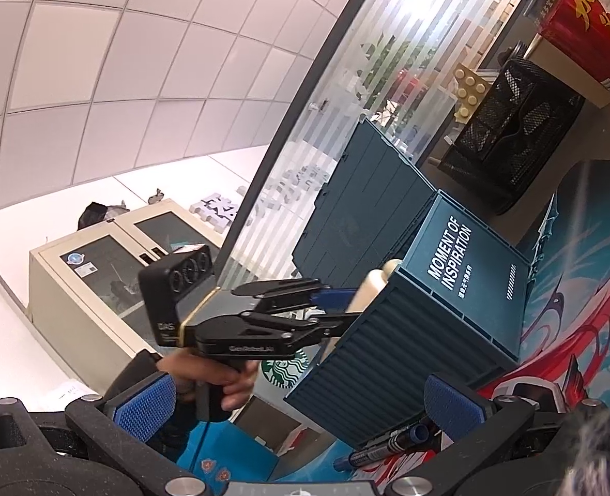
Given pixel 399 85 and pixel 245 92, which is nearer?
pixel 399 85

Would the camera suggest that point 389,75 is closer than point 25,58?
Yes

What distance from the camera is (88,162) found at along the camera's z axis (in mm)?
2424

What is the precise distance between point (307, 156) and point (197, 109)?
9.253ft

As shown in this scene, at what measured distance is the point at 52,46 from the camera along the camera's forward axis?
5.370 ft

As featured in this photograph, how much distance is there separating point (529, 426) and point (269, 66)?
12.568 ft

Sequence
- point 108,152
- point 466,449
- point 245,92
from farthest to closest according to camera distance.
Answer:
point 245,92 > point 108,152 > point 466,449

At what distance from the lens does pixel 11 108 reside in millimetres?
1643

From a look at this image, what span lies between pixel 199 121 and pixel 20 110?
5.443 ft

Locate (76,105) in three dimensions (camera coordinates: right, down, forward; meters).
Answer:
(-1.466, -0.961, 2.059)

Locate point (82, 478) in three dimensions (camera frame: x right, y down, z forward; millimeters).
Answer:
(-37, 37, 47)

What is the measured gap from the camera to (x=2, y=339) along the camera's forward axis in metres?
1.301

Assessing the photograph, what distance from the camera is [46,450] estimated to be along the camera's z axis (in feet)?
0.172

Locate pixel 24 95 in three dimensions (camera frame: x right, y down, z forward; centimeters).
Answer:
(-161.5, -93.6, 167.1)

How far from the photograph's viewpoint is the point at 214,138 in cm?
346.7

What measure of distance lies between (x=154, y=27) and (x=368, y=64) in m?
2.344

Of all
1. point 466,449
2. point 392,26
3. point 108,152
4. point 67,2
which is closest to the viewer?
point 466,449

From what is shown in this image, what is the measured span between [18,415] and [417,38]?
0.582 m

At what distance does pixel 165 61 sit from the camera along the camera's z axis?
2.465m

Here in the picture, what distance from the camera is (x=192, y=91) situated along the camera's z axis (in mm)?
2875

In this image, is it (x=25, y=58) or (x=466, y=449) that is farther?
(x=25, y=58)

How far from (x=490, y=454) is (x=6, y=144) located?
8.474 feet

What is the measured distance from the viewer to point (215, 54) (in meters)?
2.804
